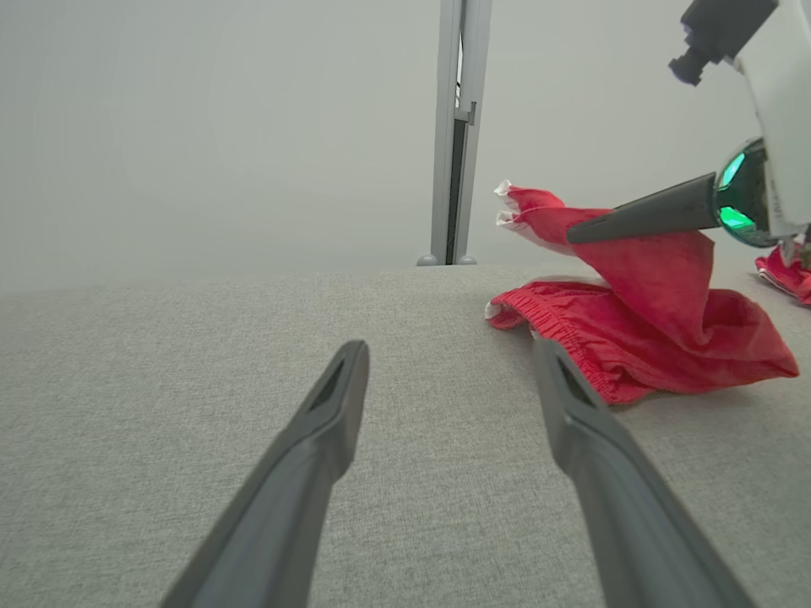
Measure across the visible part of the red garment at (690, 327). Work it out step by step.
Physical span ≈ 17.4 cm
Endpoints: (526, 283), (792, 354)
Span in the image = √((792 − 526)² + (354 − 283)²) = 275 px
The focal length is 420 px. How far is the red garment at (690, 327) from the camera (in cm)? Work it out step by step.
Distance = focal length × physical span ÷ span in the image = 420 × 17.4 ÷ 275 = 26.6 cm
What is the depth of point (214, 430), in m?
0.23
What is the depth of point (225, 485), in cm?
19.9
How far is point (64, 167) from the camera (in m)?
0.57
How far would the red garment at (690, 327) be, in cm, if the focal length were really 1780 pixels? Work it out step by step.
Distance = focal length × physical span ÷ span in the image = 1780 × 17.4 ÷ 275 = 112.6 cm
